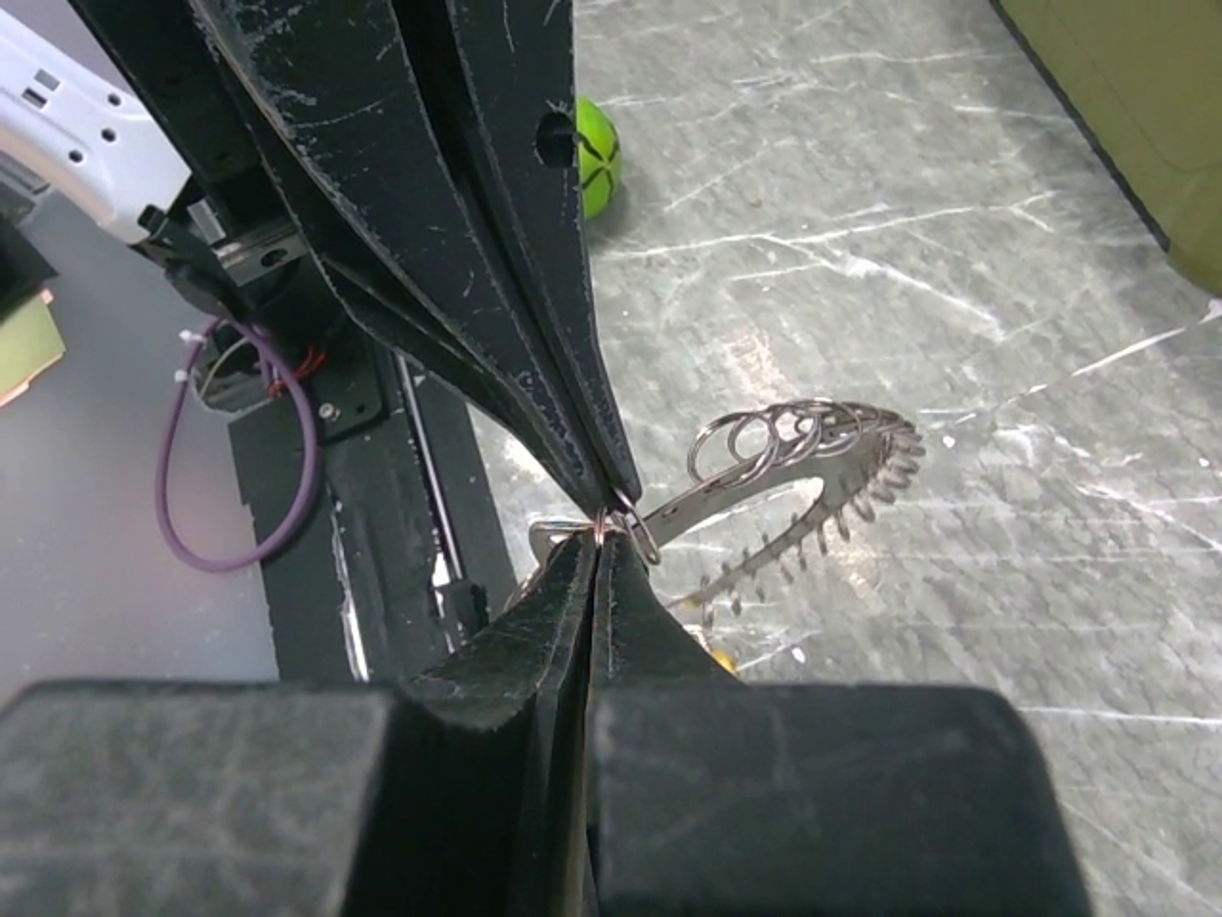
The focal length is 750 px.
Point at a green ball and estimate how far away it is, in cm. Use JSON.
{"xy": [600, 161], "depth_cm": 45.8}
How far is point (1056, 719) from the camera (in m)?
0.354
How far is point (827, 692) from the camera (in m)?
0.034
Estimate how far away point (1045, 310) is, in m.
0.423
